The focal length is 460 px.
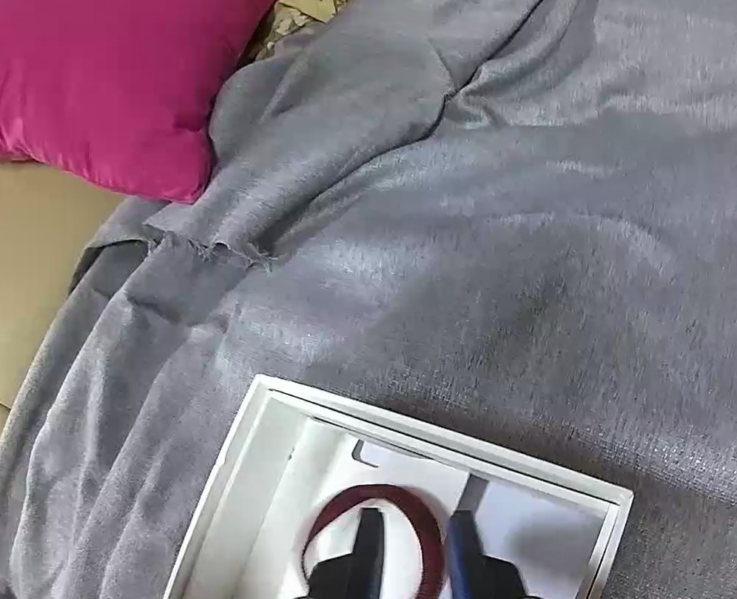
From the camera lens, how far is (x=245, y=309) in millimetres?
282

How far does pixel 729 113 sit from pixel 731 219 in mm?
118

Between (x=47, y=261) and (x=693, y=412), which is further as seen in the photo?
(x=47, y=261)

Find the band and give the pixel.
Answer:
(428, 547)

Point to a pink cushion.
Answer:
(83, 35)

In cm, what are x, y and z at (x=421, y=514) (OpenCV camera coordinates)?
(1.7, 7.0, 13.8)

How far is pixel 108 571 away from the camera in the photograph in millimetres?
201

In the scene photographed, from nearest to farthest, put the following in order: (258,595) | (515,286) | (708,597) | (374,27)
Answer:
(708,597) → (258,595) → (515,286) → (374,27)

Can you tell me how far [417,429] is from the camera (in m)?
0.125

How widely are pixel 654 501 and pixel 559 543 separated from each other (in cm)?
3.8

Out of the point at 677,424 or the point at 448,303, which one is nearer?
the point at 677,424

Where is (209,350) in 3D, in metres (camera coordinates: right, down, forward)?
(-0.101, 0.029, 0.275)

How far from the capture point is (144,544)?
202 millimetres

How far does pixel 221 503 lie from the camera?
15.2 centimetres

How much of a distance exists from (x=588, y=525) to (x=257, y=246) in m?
0.246

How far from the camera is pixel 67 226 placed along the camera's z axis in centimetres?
33.3

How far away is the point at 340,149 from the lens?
0.300 meters

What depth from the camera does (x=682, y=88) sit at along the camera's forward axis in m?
0.242

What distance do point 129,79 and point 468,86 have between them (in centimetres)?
24.8
